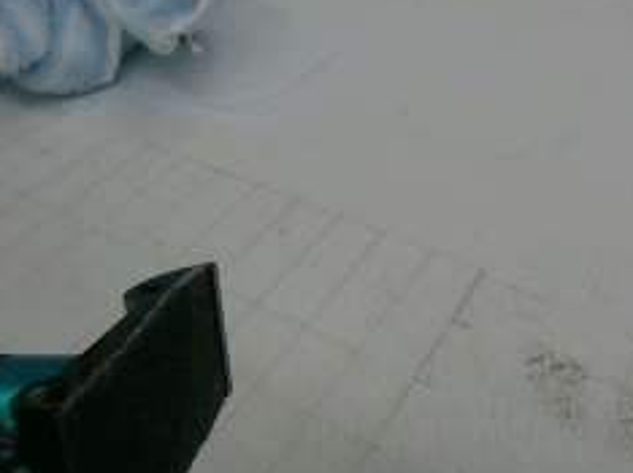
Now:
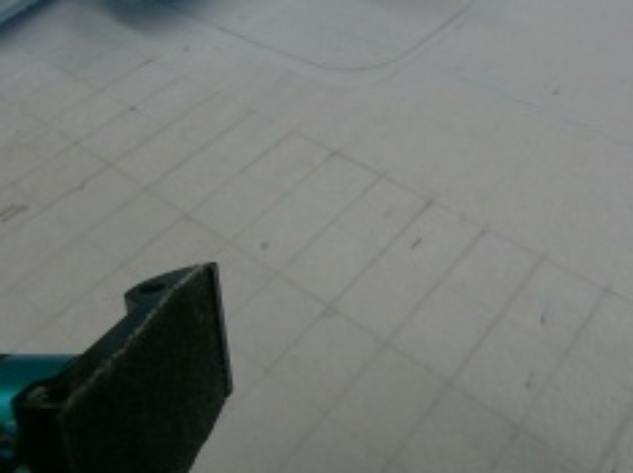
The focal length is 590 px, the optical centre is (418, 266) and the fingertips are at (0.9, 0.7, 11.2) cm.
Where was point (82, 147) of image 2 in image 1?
[2, 184]
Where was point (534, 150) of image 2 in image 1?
[382, 155]
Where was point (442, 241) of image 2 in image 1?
[304, 228]
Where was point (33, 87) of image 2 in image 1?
out of view
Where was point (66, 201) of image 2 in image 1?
out of view
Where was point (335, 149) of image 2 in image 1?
[219, 169]
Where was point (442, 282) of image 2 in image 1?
[302, 257]
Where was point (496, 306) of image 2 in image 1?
[345, 271]
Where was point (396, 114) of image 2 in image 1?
[271, 139]
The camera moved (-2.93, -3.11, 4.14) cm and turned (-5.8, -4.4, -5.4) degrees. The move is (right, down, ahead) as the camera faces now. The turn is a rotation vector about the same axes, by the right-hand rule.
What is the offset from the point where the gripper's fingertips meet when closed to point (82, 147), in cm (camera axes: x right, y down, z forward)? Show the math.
Same point in image 1: (2, 184)
Lens distortion: small
With the camera's turn undone = (2, 184) rotated by (5.8, 4.4, 5.4) degrees = (70, 92)
Shift in y = 92 - 147 = -55 px
Pixels from centre = 92 - 266 = -174 px
Depth = (focal length * move down - pixels from centre * move ahead) / shift = (590 * (-3.11) - (-174) * 4.14) / (-55) = (-1834.9 - (-720.36)) / (-55) = -1114.54 / (-55) = 20.3 cm
Right of the camera = (x - centre x) * depth / focal length = (82 - 418) * 20.3 / 590 = -11.6 cm
Down from the camera = (y - centre y) * depth / focal length = (147 - 266) * 20.3 / 590 = -4.1 cm
Offset = (right, down, depth) - fingertips = (-11.6, -4.1, 20.3) - (0.9, 0.7, 11.2) = (-12.5, -4.8, 9.1) cm
Would closing now pinch that exact spot? no
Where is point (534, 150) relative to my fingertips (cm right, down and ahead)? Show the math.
Same point in image 1: (382, 155)
Lens distortion: small
With the camera's turn undone = (382, 155) rotated by (5.8, 4.4, 5.4) degrees = (441, 91)
Shift in x = 441 - 534 = -93 px
Pixels from centre = 441 - 418 = 23 px
Depth = (focal length * move right - pixels from centre * move ahead) / shift = (590 * (-2.93) - 23 * 4.14) / (-93) = (-1728.7 - 95.22) / (-93) = -1823.92 / (-93) = 19.6 cm
Right of the camera = (x - centre x) * depth / focal length = (534 - 418) * 19.6 / 590 = 3.9 cm
Down from the camera = (y - centre y) * depth / focal length = (150 - 266) * 19.6 / 590 = -3.9 cm
Offset = (right, down, depth) - fingertips = (3.9, -3.9, 19.6) - (0.9, 0.7, 11.2) = (3.0, -4.6, 8.4) cm
Would closing now pinch that exact spot? no
